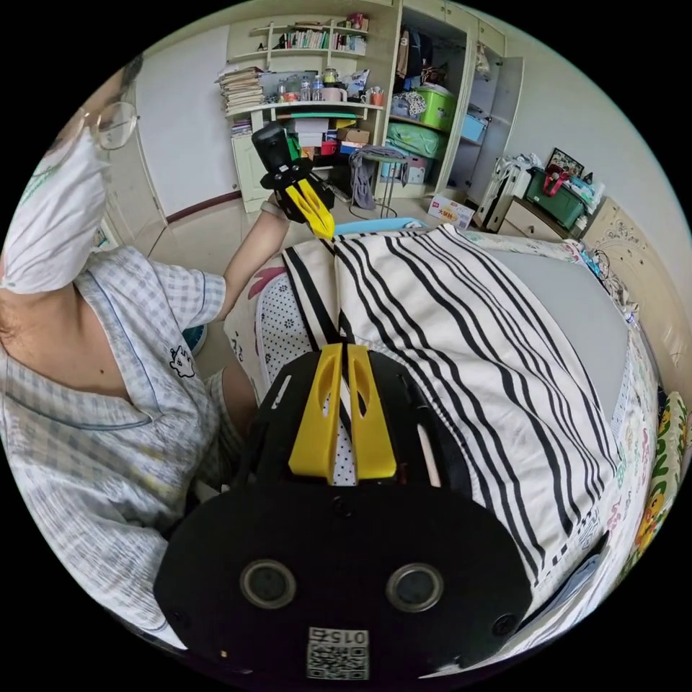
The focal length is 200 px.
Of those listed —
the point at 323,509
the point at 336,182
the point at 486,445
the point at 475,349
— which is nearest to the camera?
the point at 323,509

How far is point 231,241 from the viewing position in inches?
56.18

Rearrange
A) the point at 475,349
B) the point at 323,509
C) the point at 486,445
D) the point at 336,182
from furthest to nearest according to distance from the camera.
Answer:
the point at 336,182
the point at 475,349
the point at 486,445
the point at 323,509

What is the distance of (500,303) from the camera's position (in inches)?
11.82

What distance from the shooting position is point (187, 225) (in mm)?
1679

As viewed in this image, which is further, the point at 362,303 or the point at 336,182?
the point at 336,182

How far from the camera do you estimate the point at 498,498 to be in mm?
139

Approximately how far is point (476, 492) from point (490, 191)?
2.585m

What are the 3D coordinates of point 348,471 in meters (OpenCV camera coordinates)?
(0.004, 0.110, 0.169)

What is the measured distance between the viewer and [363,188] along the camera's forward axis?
158.6 cm

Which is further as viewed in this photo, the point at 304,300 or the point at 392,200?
the point at 392,200

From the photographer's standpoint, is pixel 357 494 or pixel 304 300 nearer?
pixel 357 494

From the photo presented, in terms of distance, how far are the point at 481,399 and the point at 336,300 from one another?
0.220 meters

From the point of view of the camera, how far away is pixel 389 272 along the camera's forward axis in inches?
11.90

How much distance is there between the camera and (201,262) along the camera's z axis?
1307 millimetres

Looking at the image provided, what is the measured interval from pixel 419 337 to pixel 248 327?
9.77 inches

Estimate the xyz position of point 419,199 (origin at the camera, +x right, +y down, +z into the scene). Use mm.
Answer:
(944, -1895, 2045)

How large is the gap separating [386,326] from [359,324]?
0.034m

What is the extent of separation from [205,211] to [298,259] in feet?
8.919

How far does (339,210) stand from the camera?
5.604ft

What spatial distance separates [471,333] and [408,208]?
2.284m

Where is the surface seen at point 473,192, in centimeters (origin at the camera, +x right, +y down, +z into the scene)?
(180.2, -219.7, 198.6)

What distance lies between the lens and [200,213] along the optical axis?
1.797 metres
